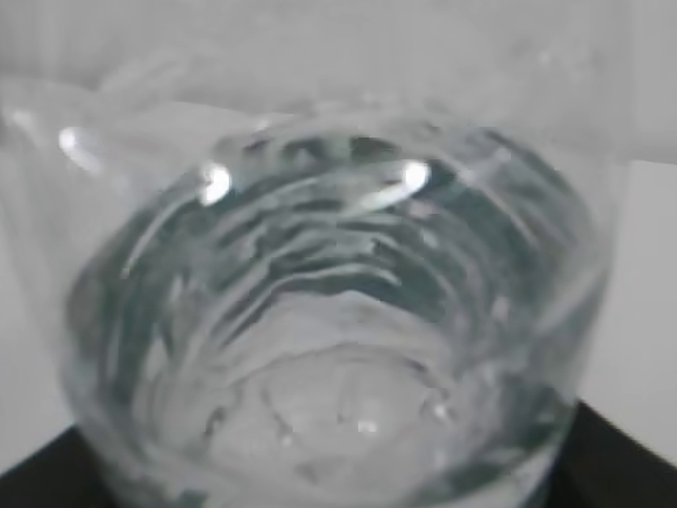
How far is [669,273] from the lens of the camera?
36.2 centimetres

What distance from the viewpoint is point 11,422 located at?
1.048ft

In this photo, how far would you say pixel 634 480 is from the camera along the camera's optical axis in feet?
0.25

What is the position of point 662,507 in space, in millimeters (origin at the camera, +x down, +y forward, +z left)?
(26, 71, -33)

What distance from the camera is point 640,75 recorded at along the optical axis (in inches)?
17.27

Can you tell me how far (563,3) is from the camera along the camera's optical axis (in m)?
0.42

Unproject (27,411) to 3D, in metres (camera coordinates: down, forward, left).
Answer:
(0.074, 0.324, 0.147)

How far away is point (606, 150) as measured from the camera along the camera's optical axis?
1.502ft

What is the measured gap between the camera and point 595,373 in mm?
310

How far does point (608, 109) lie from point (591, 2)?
7.5 centimetres

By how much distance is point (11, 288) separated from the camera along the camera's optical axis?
40.5cm

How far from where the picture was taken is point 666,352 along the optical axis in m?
0.32

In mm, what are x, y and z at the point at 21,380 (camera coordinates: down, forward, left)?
(63, 342, 159)
